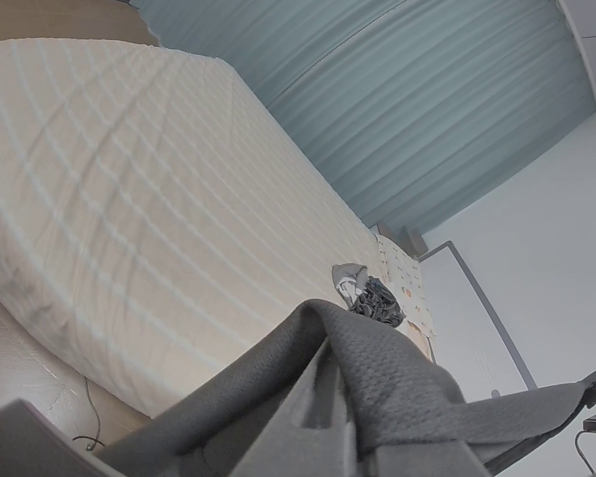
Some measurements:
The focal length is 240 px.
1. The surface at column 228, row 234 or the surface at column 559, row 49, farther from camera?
The surface at column 559, row 49
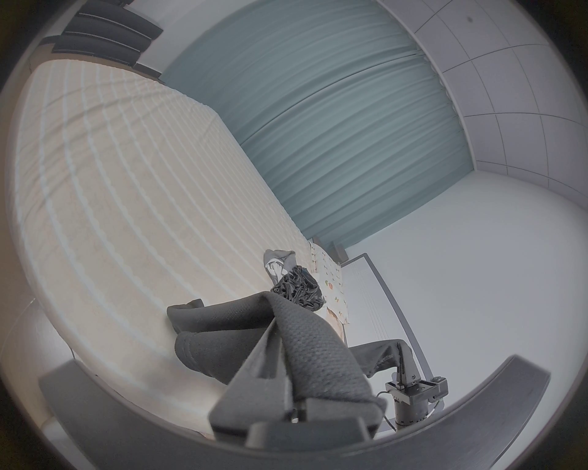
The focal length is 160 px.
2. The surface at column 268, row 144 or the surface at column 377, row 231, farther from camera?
The surface at column 377, row 231
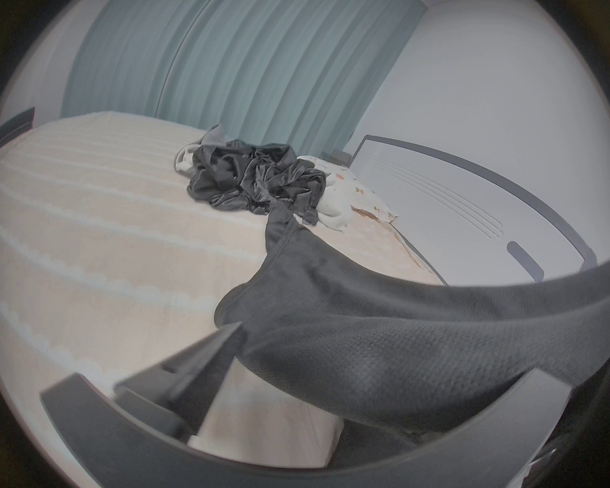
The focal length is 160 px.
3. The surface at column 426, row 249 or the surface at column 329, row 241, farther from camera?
The surface at column 426, row 249
